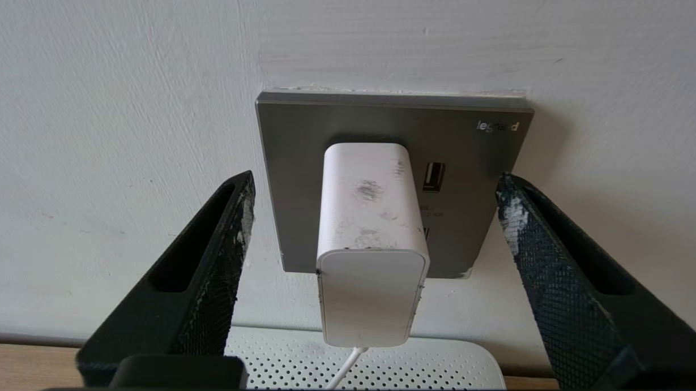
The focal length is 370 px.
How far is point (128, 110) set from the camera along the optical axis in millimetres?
126

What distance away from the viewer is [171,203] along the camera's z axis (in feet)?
0.509

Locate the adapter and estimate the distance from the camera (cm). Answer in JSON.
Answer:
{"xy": [371, 244], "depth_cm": 8.6}

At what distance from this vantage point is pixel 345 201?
95 millimetres

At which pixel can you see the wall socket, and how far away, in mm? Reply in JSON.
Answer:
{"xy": [481, 154], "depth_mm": 118}

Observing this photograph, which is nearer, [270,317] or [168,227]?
[168,227]

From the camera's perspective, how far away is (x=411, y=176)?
103 millimetres

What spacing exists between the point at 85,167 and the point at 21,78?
3.7 centimetres

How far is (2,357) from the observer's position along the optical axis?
0.239 metres

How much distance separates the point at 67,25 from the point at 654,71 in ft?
0.563

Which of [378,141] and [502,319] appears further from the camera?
[502,319]

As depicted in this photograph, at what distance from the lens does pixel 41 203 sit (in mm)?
162

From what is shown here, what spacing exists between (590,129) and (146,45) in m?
0.142

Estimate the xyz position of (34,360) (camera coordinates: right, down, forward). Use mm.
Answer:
(-206, 109, 237)

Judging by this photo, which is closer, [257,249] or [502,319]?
[257,249]

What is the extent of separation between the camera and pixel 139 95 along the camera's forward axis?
122 millimetres

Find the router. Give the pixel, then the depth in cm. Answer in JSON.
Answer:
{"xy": [458, 360], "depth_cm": 21.8}

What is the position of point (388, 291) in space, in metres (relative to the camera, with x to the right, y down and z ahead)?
(0.011, 0.025, 0.097)

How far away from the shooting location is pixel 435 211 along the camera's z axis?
0.136 m

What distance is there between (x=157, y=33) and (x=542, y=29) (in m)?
0.109
